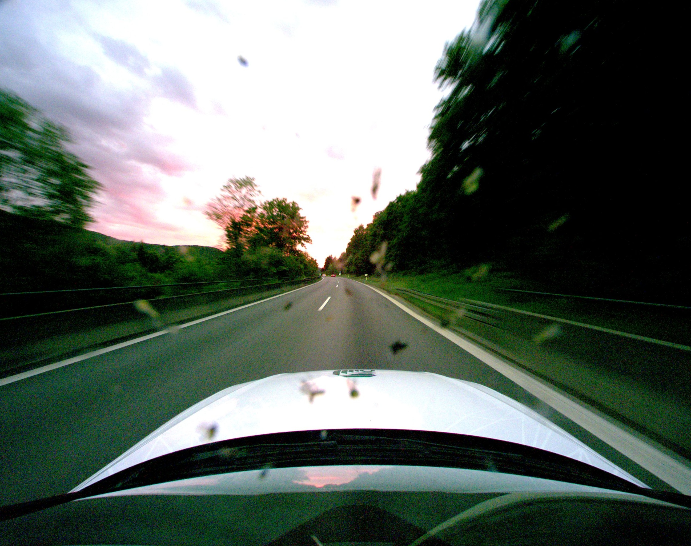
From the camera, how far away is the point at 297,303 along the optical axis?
13.6 metres

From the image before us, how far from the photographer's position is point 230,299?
12.0m

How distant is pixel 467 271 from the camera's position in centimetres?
1944

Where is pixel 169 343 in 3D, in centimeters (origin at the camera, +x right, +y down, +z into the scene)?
(-405, 160, 580)

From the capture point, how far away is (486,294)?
40.7 ft

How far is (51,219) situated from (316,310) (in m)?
27.7

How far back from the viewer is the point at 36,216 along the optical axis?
884 inches

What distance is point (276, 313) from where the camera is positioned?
10218mm

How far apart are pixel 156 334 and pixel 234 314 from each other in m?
3.34

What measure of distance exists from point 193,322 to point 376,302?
8.70 meters

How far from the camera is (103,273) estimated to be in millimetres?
37736

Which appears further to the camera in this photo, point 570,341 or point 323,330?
point 323,330

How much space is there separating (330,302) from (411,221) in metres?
18.5

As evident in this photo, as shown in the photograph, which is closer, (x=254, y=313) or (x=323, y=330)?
(x=323, y=330)

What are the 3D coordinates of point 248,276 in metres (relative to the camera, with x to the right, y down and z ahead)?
(-12.17, 0.58, 30.90)

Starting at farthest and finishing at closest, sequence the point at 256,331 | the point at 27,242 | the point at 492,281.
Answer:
the point at 27,242 > the point at 492,281 > the point at 256,331

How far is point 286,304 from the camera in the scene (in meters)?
13.2

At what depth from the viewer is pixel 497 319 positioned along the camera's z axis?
206 inches

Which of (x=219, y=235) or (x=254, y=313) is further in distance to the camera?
(x=219, y=235)

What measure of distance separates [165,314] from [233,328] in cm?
227

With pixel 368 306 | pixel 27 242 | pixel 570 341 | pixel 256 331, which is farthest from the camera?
pixel 27 242

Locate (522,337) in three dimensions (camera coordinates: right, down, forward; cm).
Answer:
(294, 110, 440)

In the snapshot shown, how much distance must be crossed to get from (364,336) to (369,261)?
62.6 meters
